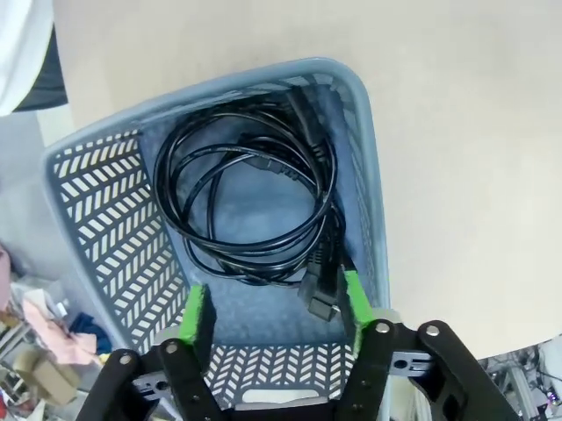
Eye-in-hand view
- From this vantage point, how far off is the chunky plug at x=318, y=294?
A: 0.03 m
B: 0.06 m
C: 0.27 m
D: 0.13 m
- C
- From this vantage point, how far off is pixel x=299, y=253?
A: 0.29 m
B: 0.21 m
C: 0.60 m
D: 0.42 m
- A
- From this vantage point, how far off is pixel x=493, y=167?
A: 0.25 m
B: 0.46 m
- A
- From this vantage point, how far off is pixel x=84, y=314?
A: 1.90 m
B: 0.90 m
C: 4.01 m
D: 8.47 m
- A
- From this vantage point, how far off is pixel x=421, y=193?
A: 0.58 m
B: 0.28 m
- B
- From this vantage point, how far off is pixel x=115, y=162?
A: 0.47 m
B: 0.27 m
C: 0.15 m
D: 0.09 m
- B
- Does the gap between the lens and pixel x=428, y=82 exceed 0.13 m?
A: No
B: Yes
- B
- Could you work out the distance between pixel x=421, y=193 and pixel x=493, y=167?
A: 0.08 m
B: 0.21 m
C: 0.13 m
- A
